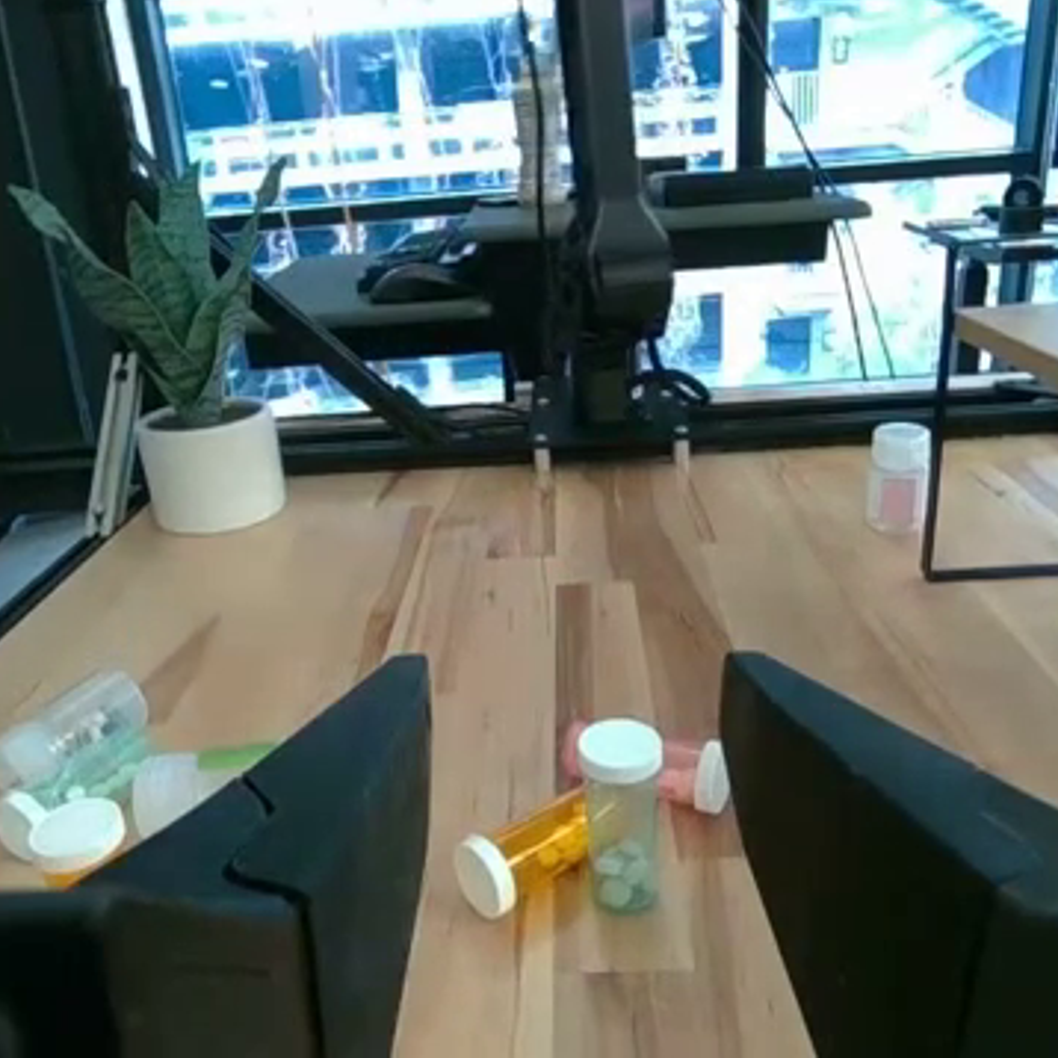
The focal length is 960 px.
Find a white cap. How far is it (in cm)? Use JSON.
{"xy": [622, 749], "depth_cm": 29.4}
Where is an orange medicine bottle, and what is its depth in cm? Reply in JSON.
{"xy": [512, 861], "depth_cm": 32.2}
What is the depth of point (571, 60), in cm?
65.6
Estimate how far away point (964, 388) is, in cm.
77.8
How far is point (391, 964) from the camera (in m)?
0.084
